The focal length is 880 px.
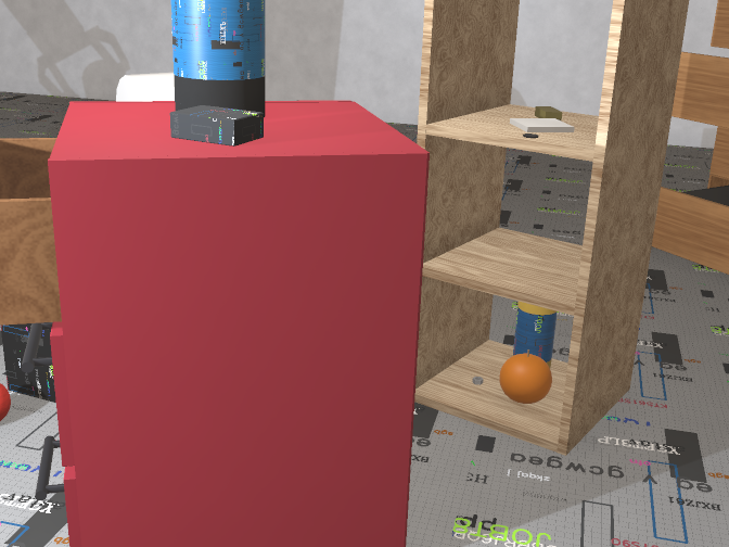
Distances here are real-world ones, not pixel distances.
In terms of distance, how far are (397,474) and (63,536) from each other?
35.7 centimetres

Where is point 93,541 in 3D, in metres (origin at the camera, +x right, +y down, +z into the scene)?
(-0.240, 0.237, 0.780)

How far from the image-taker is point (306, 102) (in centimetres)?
96.5

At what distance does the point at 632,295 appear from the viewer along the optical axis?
46.10 inches

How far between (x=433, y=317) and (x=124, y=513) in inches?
21.71

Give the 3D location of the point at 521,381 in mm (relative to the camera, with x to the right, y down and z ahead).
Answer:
(205, 141, 1152)

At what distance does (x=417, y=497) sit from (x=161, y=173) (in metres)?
0.501

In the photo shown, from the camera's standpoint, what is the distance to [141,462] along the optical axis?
76.5 cm

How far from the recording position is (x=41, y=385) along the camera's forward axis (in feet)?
3.831

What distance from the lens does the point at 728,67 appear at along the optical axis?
168.4 cm

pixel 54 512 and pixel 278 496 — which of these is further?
pixel 54 512

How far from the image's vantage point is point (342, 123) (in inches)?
33.63

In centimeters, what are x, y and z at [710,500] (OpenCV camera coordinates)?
(39.5, 26.0, 100.6)

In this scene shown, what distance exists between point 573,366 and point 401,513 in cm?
31.4

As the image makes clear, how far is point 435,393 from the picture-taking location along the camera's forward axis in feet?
3.954

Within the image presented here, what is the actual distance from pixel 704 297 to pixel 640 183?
628 mm

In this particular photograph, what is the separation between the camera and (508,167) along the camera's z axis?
259.1 centimetres

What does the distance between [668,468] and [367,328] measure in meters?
0.506

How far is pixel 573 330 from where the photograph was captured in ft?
3.401
